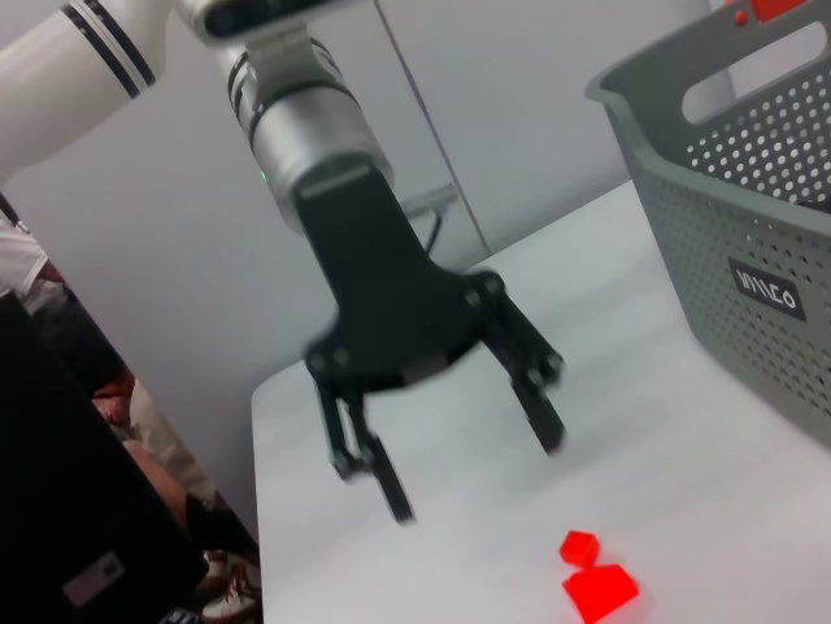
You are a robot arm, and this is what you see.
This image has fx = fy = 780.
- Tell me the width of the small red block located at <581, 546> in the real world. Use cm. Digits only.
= 1.8
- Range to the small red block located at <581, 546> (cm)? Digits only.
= 42.8
